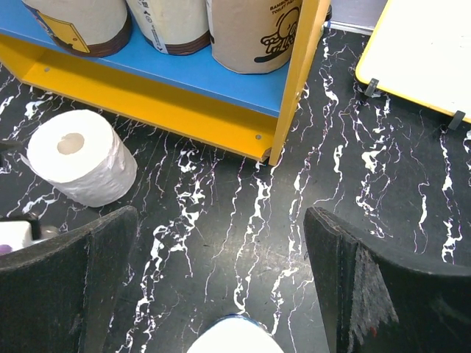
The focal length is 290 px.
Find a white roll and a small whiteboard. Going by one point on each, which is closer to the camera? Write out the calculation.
White roll: at (76, 152), depth ≈ 37.4 cm
Small whiteboard: at (417, 51), depth ≈ 47.8 cm
Depths: 37.4 < 47.8
Closer to the camera: white roll
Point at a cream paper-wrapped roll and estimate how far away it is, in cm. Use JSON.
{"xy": [89, 27], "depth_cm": 32.3}
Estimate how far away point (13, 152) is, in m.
0.488
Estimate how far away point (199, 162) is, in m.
0.478
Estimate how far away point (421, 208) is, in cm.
44.4
